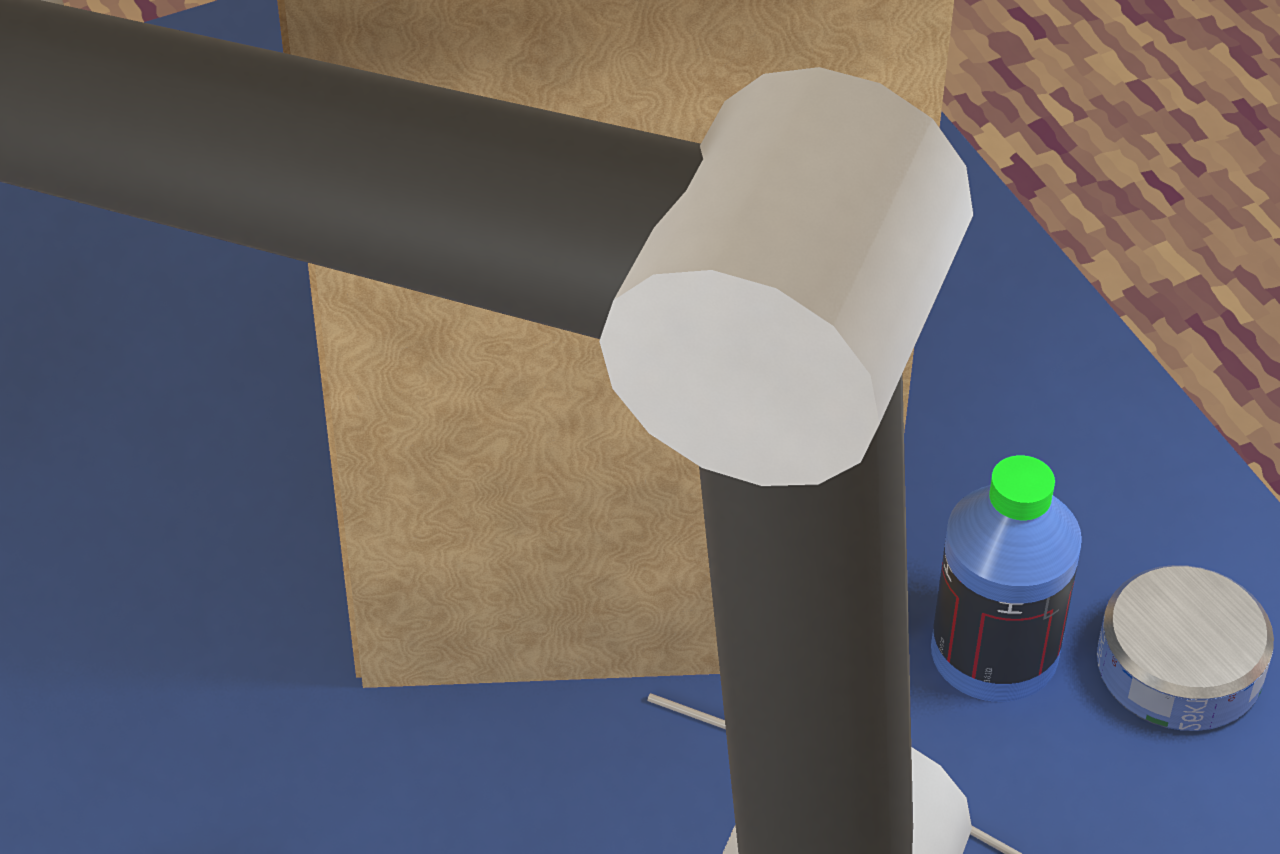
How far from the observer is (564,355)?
1227mm

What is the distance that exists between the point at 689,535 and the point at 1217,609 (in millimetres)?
279

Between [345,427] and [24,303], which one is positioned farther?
[24,303]

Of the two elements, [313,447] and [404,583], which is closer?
[404,583]

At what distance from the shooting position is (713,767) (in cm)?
136.9

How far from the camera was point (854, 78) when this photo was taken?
0.899 metres

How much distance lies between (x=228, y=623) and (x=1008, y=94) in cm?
159.3

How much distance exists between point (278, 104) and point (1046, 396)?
678mm

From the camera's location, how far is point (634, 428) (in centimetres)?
126.5

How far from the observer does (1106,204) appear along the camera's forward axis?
2.729 meters

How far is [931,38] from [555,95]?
153 millimetres

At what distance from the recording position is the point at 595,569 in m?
1.340

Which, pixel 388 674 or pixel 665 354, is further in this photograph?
pixel 388 674

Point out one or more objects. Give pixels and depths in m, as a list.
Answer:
- can [1184, 647]: 1.377 m

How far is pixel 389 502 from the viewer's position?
1295 millimetres

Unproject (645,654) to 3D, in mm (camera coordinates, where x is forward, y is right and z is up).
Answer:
(1392, 3, -115)

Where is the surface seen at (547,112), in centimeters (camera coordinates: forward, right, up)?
(94.4, -3.2, 10.8)

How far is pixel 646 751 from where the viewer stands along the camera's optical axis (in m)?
1.375
